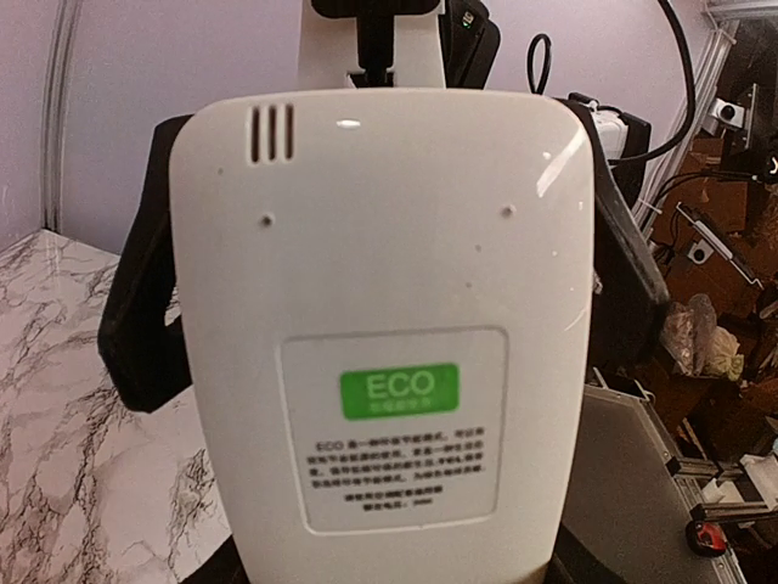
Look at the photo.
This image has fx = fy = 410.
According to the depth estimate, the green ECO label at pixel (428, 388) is 0.049 m from the camera.
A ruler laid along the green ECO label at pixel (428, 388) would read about 0.014 m.
